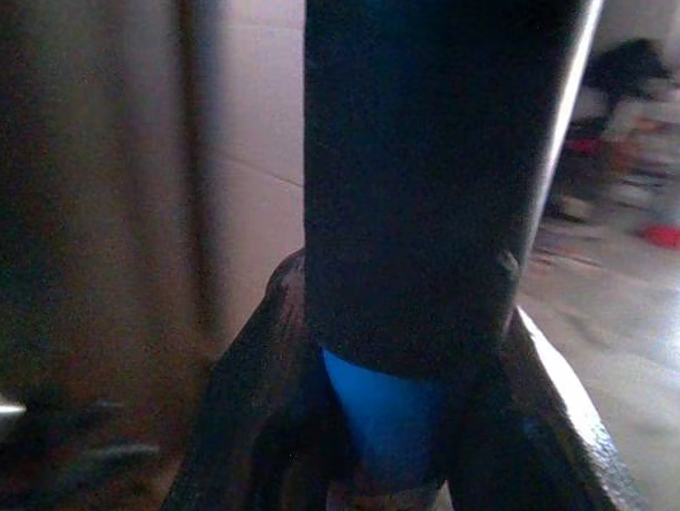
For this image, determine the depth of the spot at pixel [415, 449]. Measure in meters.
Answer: Roughly 0.066 meters.
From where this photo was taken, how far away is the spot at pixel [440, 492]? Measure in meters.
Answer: Around 0.076 meters.
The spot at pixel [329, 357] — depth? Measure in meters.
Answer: Looks like 0.062 meters.
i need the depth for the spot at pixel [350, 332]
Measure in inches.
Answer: The camera is 2.3 inches from the spot at pixel [350, 332].
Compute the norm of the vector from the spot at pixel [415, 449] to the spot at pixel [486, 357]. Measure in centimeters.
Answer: It's about 1.7 centimeters.
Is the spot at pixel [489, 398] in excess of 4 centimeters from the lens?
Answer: yes
